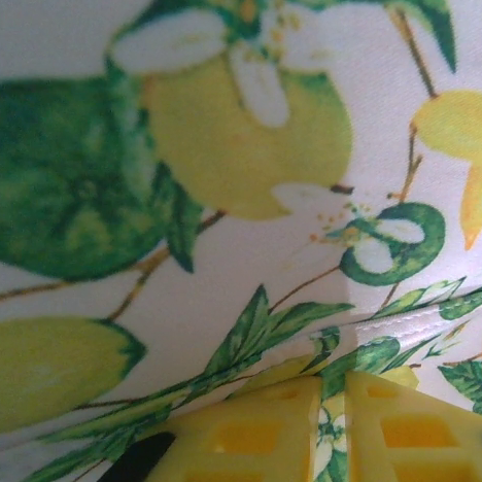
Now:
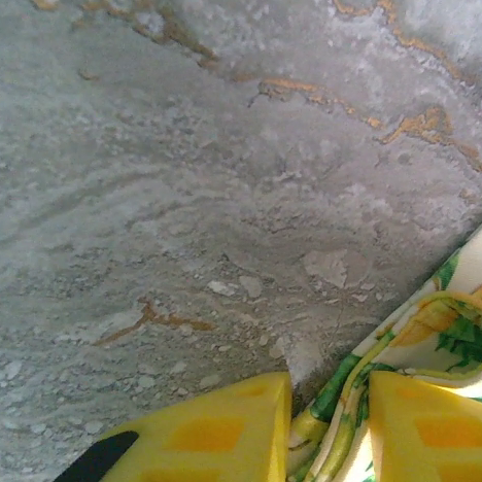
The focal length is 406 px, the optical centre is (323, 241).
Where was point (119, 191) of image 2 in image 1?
out of view
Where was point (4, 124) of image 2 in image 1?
out of view
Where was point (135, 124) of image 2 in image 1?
out of view
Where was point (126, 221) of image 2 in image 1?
out of view
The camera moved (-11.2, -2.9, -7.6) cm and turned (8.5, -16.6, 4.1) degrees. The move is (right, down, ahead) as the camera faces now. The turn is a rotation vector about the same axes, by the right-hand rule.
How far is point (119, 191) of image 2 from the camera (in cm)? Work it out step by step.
Match in image 1: out of view, so can't triangulate
Depth by eye ≈ 6.5 cm
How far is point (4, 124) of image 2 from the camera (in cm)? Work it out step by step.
Match in image 1: out of view, so can't triangulate
Depth by eye ≈ 5.7 cm
